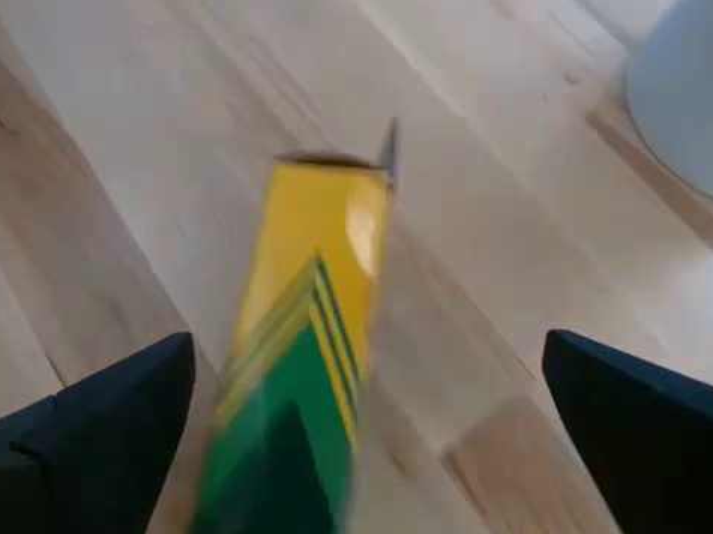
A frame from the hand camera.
Give me the depth of the point at (230, 473).
Answer:
Approx. 82 mm.
So how far away from us is the point at (535, 210) in this picture?
Answer:
Approx. 191 mm.
As seen in the photo, which lies farther from the camera: the point at (712, 231) or the point at (345, 449)?
Answer:
The point at (712, 231).
Depth to the point at (421, 101), please.
Answer:
Approx. 203 mm.
Range to the point at (439, 431)?
Answer:
Approx. 160 mm.
what depth is the point at (476, 306) at
Answer:
Approx. 176 mm.
The point at (230, 473) and the point at (712, 231): distance?
Answer:
Approx. 202 mm.
